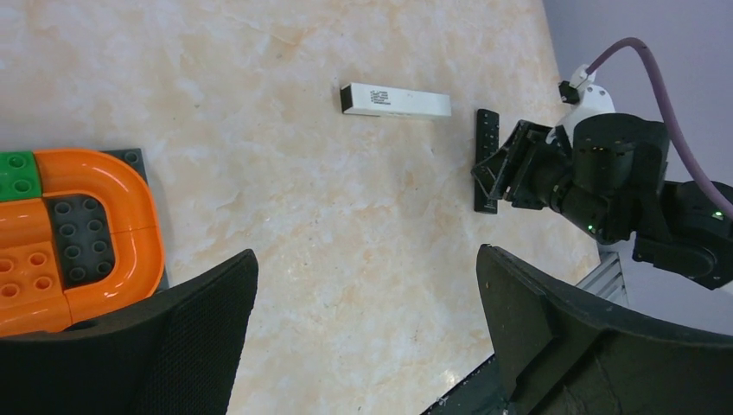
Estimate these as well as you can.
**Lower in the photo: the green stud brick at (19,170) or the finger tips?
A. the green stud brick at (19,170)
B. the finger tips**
B.

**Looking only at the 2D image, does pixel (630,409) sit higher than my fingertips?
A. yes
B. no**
B.

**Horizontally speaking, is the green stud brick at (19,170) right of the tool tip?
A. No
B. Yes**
A.

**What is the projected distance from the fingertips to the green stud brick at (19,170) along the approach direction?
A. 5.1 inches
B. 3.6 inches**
B.

